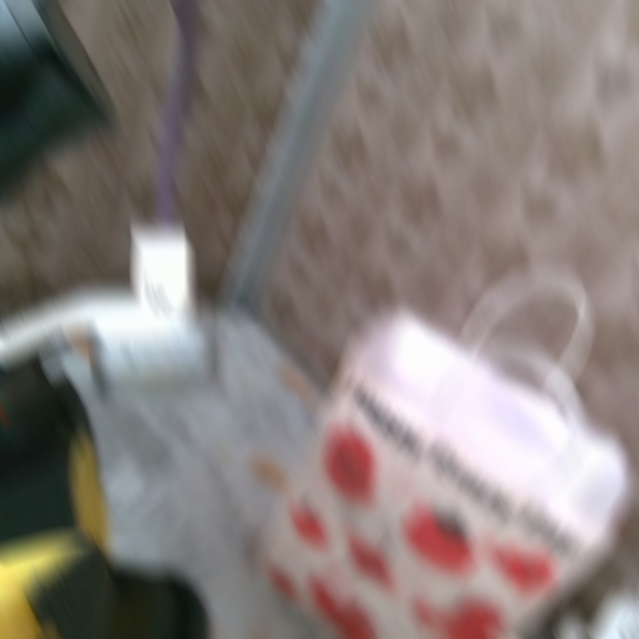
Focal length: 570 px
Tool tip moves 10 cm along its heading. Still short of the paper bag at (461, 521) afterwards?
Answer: Yes.
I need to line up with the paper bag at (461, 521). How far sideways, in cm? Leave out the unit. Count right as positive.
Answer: 5.8
